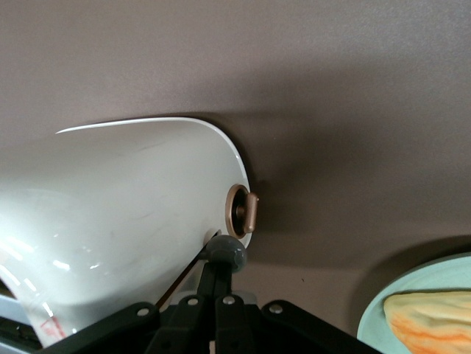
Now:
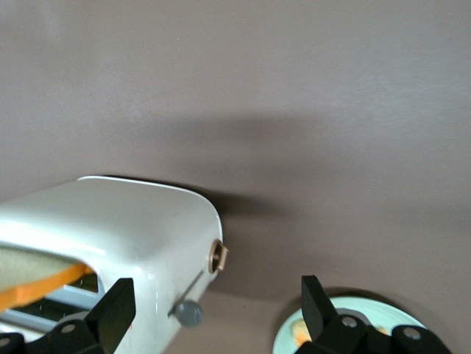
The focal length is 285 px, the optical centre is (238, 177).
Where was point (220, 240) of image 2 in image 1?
[245, 186]
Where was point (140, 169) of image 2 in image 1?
[120, 107]
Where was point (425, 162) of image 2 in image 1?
out of view
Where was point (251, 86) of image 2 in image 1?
out of view
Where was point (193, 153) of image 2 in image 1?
[180, 60]
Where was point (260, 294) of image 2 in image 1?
[323, 260]
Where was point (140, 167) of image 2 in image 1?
[119, 103]
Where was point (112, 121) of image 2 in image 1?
[68, 45]
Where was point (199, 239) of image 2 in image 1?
[200, 184]
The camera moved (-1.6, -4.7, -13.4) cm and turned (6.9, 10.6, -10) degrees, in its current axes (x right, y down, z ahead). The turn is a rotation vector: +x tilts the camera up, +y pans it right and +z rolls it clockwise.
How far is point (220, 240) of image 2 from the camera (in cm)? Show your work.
Same point in image 1: (245, 186)
Lens distortion: small
With the camera's turn undone = (245, 186) rotated by (-6.9, -10.6, 10) degrees = (187, 217)
Shift in x = 187 - 220 = -33 px
Pixels from centre = 187 - 238 = -51 px
Depth = (focal length × move right - pixels from centre × move ahead) / shift = (285 × (-1.6) - (-51) × (-13.4)) / (-33) = (-456 - 683.4) / (-33) = -1139.4 / (-33) = 34.5 cm
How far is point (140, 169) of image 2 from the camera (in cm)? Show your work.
Same point in image 1: (120, 107)
Lens distortion: small
With the camera's turn undone = (120, 107) rotated by (-6.9, -10.6, 10) degrees = (70, 112)
Shift in x = 70 - 140 = -70 px
Pixels from centre = 70 - 238 = -168 px
Depth = (focal length × move right - pixels from centre × move ahead) / shift = (285 × (-1.6) - (-168) × (-13.4)) / (-70) = (-456 - 2251.2) / (-70) = -2707.2 / (-70) = 38.7 cm
